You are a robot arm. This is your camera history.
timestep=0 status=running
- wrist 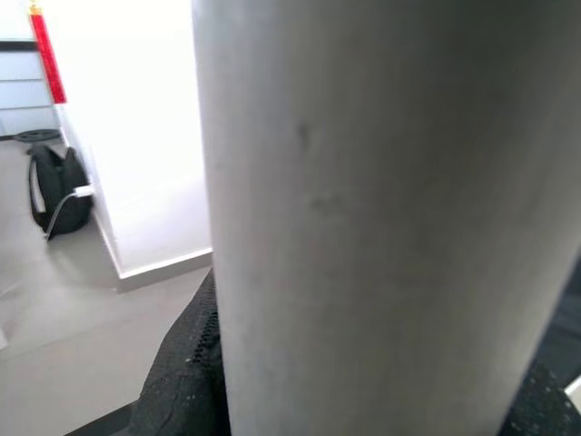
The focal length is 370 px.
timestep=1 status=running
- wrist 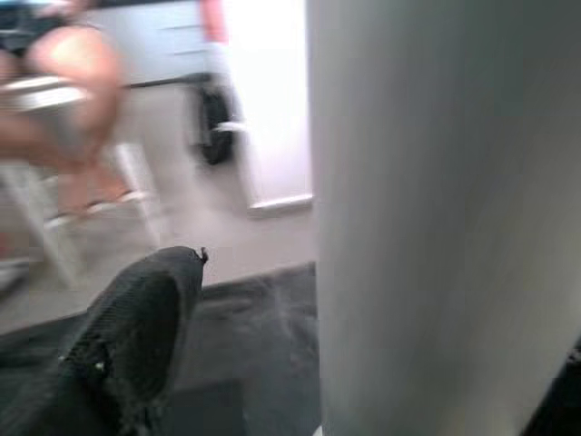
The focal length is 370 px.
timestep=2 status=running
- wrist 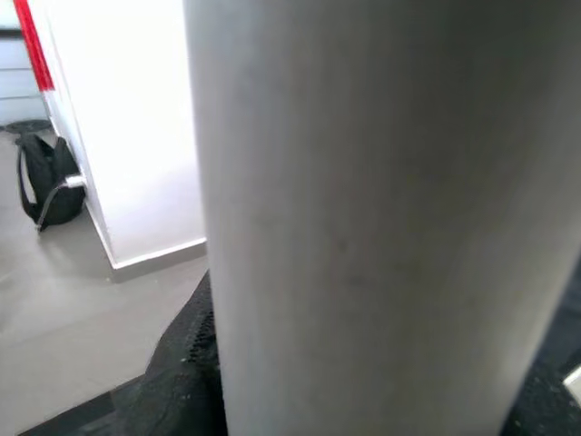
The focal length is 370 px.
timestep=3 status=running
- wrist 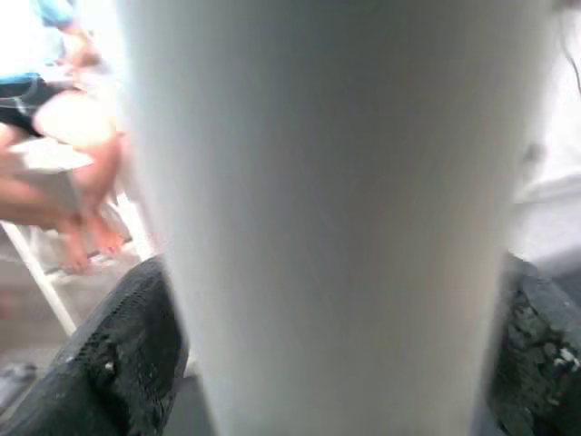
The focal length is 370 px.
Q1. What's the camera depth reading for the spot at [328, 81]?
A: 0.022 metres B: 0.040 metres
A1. B

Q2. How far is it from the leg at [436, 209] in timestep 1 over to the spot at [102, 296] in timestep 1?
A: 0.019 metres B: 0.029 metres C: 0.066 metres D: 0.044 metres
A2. C

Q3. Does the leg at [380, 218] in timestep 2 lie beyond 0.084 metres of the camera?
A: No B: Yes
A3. A

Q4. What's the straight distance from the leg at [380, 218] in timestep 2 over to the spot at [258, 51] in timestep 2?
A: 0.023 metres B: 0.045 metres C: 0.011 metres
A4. A

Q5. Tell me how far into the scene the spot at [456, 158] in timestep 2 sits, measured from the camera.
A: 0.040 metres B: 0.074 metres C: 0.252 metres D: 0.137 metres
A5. A

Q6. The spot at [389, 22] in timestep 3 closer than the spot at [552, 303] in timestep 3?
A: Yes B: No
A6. A

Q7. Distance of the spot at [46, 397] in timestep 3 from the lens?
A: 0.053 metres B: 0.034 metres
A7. A

